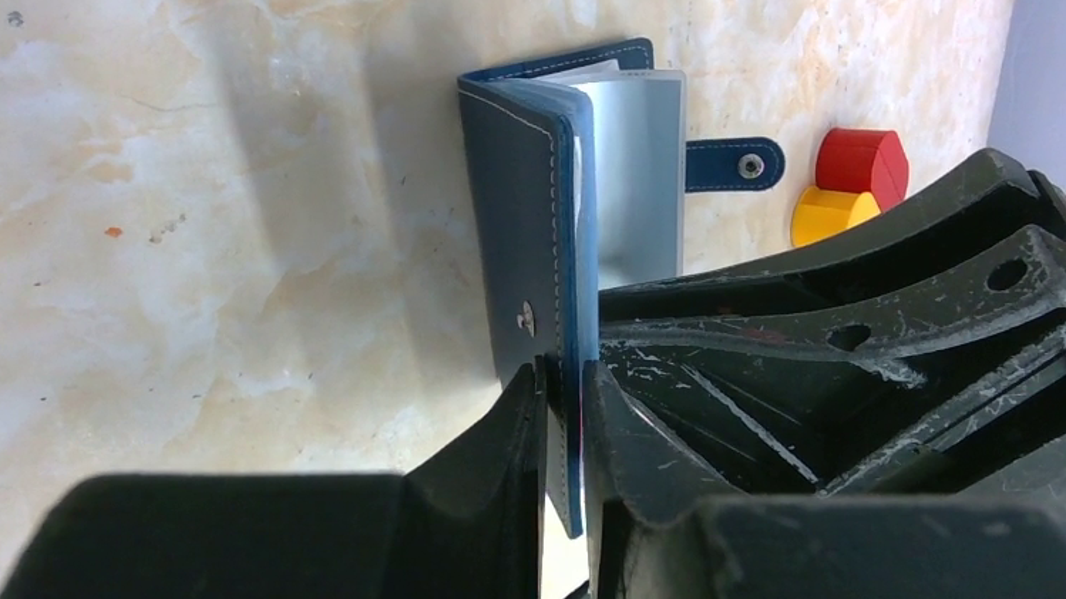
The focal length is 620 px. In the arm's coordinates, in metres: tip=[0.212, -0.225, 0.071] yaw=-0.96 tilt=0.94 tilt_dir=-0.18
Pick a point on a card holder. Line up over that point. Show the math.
Card holder: pixel (521, 125)
Going straight down, the gripper lands at: (429, 322)
Offset right in the image ≈ -0.009 m (measured parallel to the ground, though from here the point appears right of the landing spot)
Offset up in the image ≈ 0.059 m
Image right, in the arm's axes = (cos(yaw), sin(yaw)) = (cos(-0.96), sin(-0.96)) = (0.574, -0.819)
Image up, in the arm's axes = (-sin(yaw), cos(yaw)) = (0.819, 0.574)
Move = offset right × image right + offset up × image up = -0.009 × (0.574, -0.819) + 0.059 × (0.819, 0.574) = (0.043, 0.041) m
Target = tip + move = (0.212, -0.225) + (0.043, 0.041) = (0.255, -0.184) m
Distance to move = √(0.043² + 0.041²) = 0.059 m
Lined up already (within 0.02 m)? 0.059 ≥ 0.02, so no
